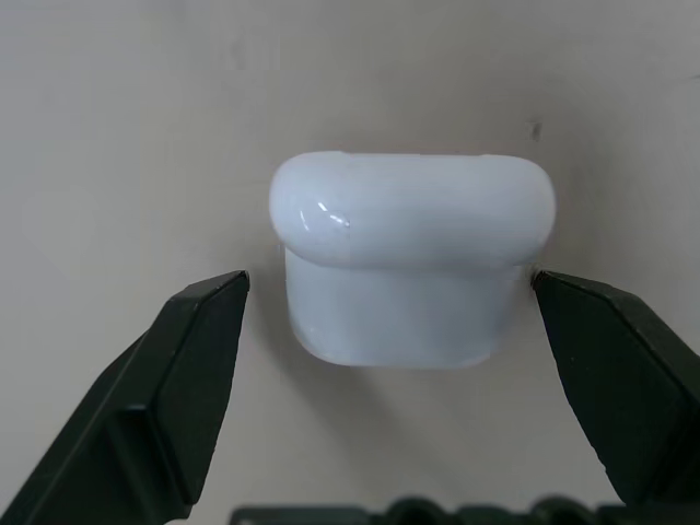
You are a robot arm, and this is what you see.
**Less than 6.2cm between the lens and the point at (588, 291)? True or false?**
False

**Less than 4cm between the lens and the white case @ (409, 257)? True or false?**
False

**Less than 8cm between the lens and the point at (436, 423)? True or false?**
False

